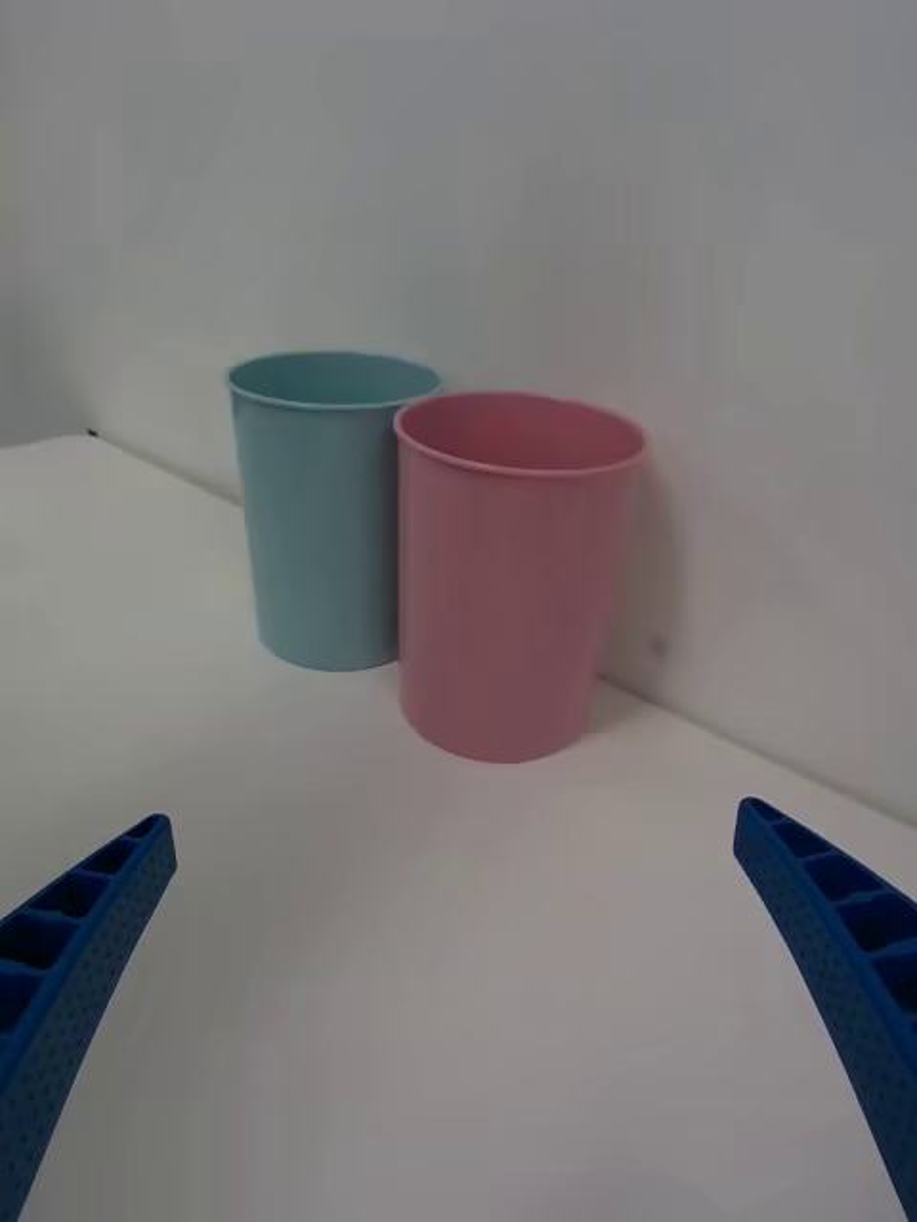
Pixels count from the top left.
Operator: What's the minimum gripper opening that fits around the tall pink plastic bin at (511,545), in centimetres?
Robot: 14.6cm
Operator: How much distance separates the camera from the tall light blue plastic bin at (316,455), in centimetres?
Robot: 51.5cm
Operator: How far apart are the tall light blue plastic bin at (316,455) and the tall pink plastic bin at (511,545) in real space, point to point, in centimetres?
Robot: 16.2cm
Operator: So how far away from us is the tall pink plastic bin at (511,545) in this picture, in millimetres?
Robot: 442mm
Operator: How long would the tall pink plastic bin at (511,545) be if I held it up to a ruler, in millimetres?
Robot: 265mm
